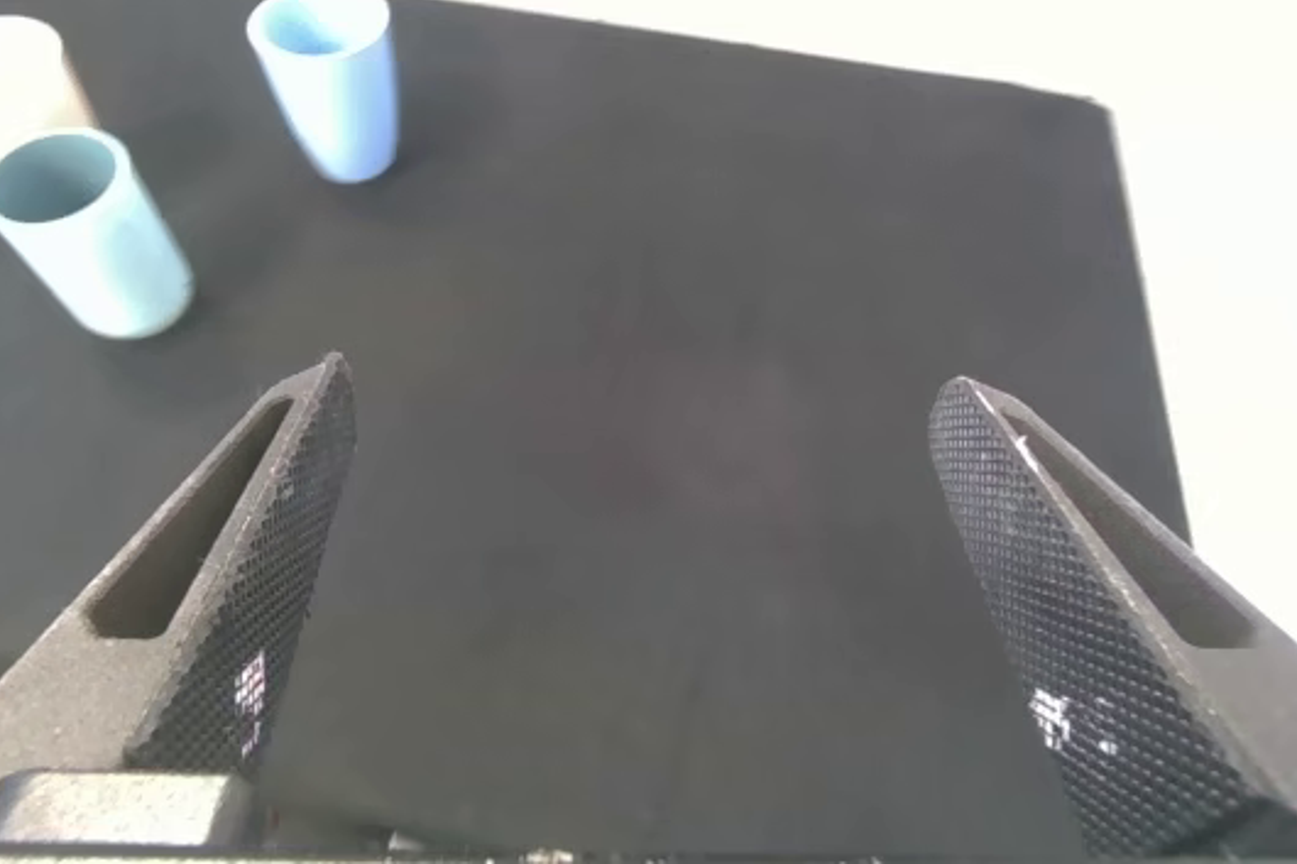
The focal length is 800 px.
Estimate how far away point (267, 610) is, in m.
0.09
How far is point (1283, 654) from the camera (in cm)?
7.7
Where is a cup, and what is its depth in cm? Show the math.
Location: (72, 162)
Opposite edges: (43, 279), (143, 189)
Size in pixels = √((143 - 43)² + (279 - 189)²) = 135 px
Real size ≈ 7.4 cm
Distance from the camera = focal length × real size / size in pixels = 800 × 7.4 / 135 = 43.9 cm
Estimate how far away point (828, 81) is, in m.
0.61
